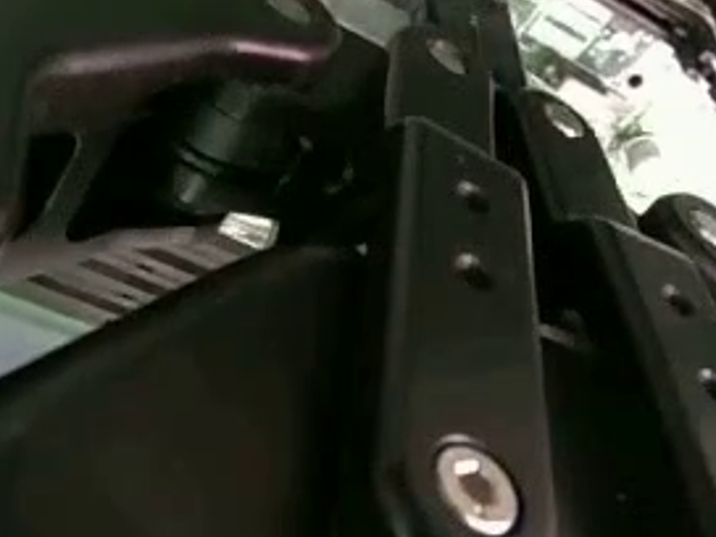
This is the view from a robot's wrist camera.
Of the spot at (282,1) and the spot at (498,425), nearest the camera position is the spot at (498,425).
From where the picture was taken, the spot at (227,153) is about 0.114 m away.
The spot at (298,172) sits 0.119 m from the camera.
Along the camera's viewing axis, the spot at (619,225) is 0.110 m out.
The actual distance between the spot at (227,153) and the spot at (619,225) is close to 0.043 m.
